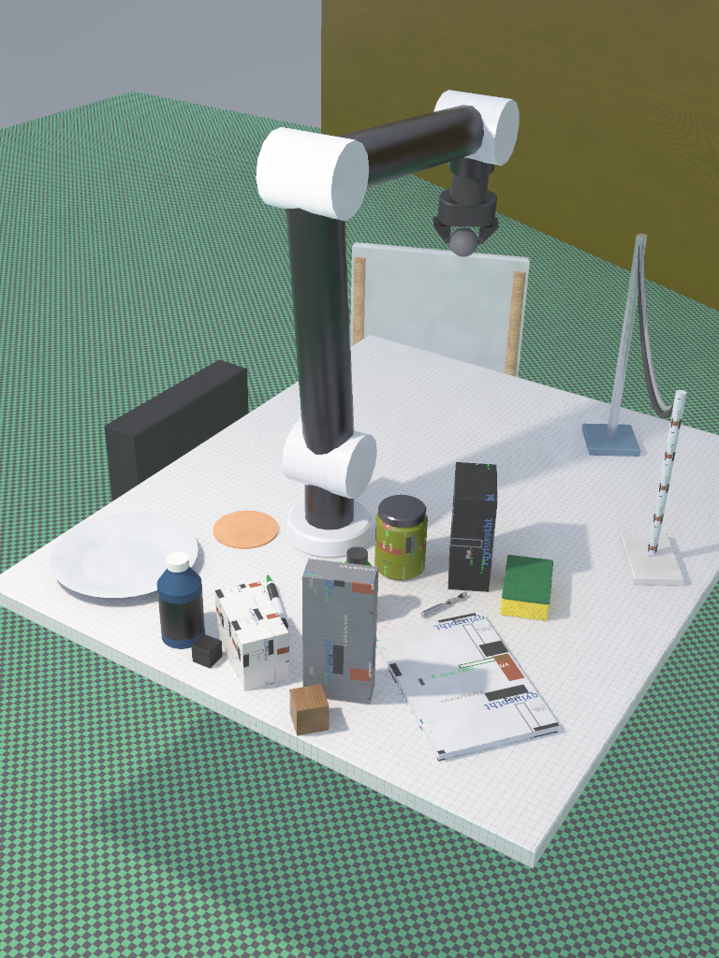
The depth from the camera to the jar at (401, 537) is 173 cm.
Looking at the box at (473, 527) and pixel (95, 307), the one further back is pixel (95, 307).
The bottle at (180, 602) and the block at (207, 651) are 8 cm apart.
